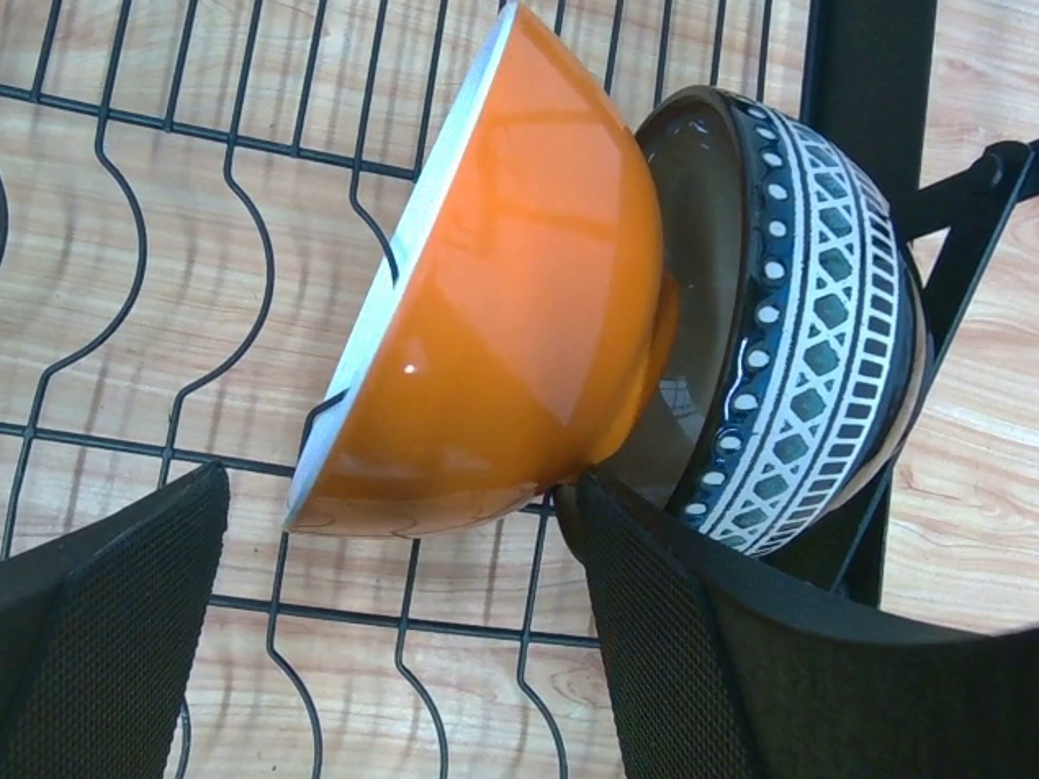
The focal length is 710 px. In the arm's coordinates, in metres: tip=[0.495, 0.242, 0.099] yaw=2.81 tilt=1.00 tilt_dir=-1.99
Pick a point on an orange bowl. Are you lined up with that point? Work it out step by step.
Orange bowl: at (509, 344)
Going straight down, the gripper lands at: (400, 480)
Offset right in the picture ≈ 0.013 m
Offset up in the picture ≈ 0.023 m
Picture right, in the arm's axes = (cos(yaw), sin(yaw)) = (cos(2.81), sin(2.81)) = (-0.946, 0.326)
Picture up, in the arm's axes = (-sin(yaw), cos(yaw)) = (-0.326, -0.946)
Move = offset right * picture right + offset up * picture up = 0.013 * (-0.946, 0.326) + 0.023 * (-0.326, -0.946) = (-0.020, -0.018) m
New position = tip + move = (0.495, 0.242) + (-0.020, -0.018) = (0.475, 0.224) m
Distance to move = sqrt((-0.020)^2 + (-0.018)^2) = 0.027 m
Lined up (within 0.02 m)? 0.027 >= 0.02, so no
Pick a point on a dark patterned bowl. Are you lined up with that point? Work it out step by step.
Dark patterned bowl: at (774, 426)
Going straight down, the gripper lands at: (400, 480)
Offset right in the picture ≈ 0.059 m
Offset up in the picture ≈ 0.010 m
Picture right, in the arm's axes = (cos(yaw), sin(yaw)) = (cos(2.81), sin(2.81)) = (-0.946, 0.326)
Picture up, in the arm's axes = (-sin(yaw), cos(yaw)) = (-0.326, -0.946)
Move = offset right * picture right + offset up * picture up = 0.059 * (-0.946, 0.326) + 0.010 * (-0.326, -0.946) = (-0.059, 0.010) m
New position = tip + move = (0.495, 0.242) + (-0.059, 0.010) = (0.436, 0.252) m
Distance to move = sqrt((-0.059)^2 + 0.010^2) = 0.060 m
Lined up (within 0.02 m)? 0.060 >= 0.02, so no
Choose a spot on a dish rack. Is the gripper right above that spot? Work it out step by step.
Dish rack: at (856, 97)
Going straight down, the gripper lands at: (400, 480)
Offset right in the picture ≈ 0.135 m
Offset up in the picture ≈ 0.112 m
Picture right, in the arm's axes = (cos(yaw), sin(yaw)) = (cos(2.81), sin(2.81)) = (-0.946, 0.326)
Picture up, in the arm's axes = (-sin(yaw), cos(yaw)) = (-0.326, -0.946)
Move = offset right * picture right + offset up * picture up = 0.135 * (-0.946, 0.326) + 0.112 * (-0.326, -0.946) = (-0.164, -0.062) m
New position = tip + move = (0.495, 0.242) + (-0.164, -0.062) = (0.331, 0.180) m
Distance to move = sqrt((-0.164)^2 + (-0.062)^2) = 0.175 m
Lined up (within 0.02 m)? 0.175 >= 0.02, so no
